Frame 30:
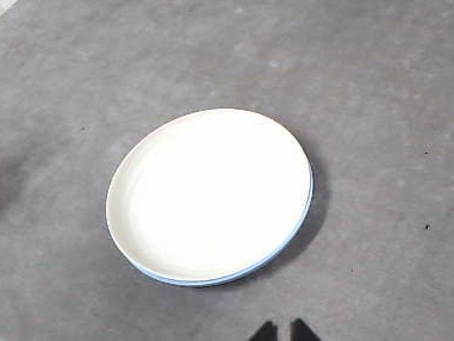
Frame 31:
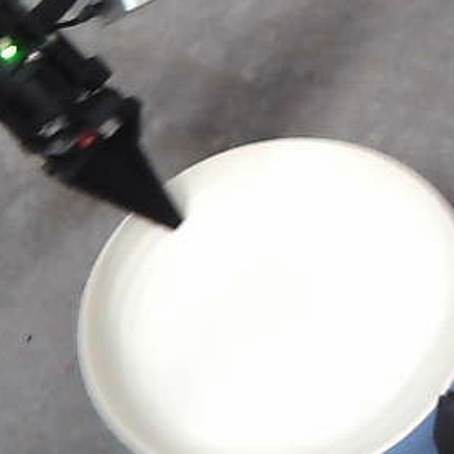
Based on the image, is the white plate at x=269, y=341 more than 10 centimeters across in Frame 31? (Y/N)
Y
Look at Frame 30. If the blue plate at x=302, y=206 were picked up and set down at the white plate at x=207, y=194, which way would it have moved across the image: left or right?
left
